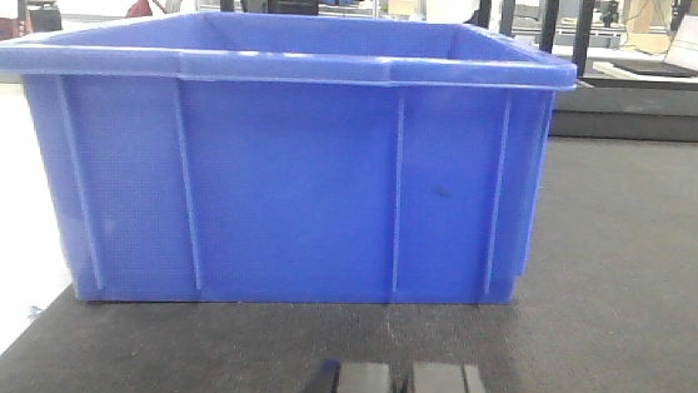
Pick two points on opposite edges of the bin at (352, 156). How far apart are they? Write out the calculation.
Physical span ~ 31.5 cm
Edge pixels: (42, 155), (544, 158)
Apparent span = sqrt((544 - 42)**2 + (158 - 155)**2) = 502 px
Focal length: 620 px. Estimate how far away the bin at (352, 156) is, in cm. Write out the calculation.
Distance from the camera = focal length * physical span / apparent span = 620 * 31.5 / 502 = 38.9 cm
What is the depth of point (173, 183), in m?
0.396
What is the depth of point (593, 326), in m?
0.434
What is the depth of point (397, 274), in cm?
43.7
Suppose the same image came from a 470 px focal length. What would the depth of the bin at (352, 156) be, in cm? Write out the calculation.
Distance from the camera = focal length * physical span / apparent span = 470 * 31.5 / 502 = 29.5 cm
